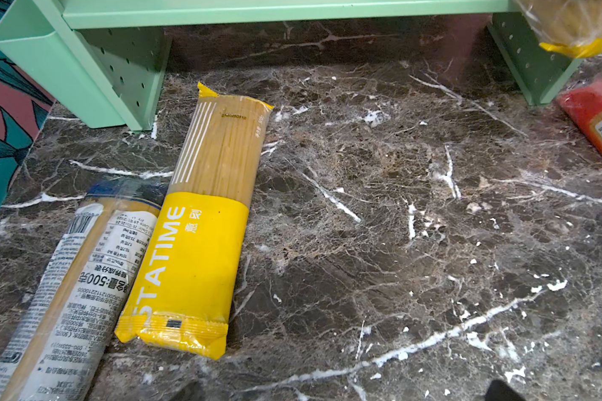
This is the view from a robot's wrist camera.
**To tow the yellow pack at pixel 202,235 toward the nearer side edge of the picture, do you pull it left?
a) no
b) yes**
b)

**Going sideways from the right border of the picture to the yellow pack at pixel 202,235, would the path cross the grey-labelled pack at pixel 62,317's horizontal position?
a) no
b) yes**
a)

